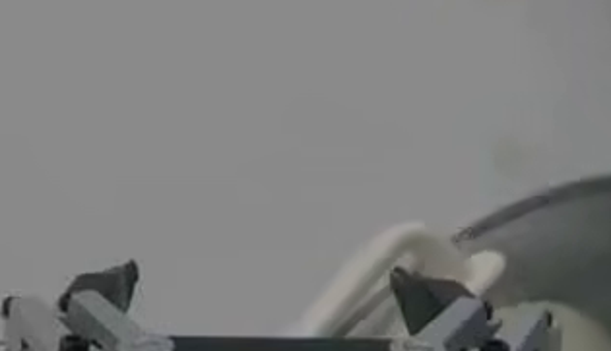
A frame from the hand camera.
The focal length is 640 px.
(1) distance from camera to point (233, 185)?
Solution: around 63.8 centimeters
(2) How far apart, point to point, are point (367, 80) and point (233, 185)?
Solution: around 18.4 centimeters
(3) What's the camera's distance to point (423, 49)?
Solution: around 70.9 centimeters
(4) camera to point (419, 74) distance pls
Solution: around 70.5 centimeters
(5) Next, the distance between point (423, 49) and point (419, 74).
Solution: around 2.9 centimeters
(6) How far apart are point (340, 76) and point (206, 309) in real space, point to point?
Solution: around 27.5 centimeters
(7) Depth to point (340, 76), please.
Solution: around 68.0 centimeters
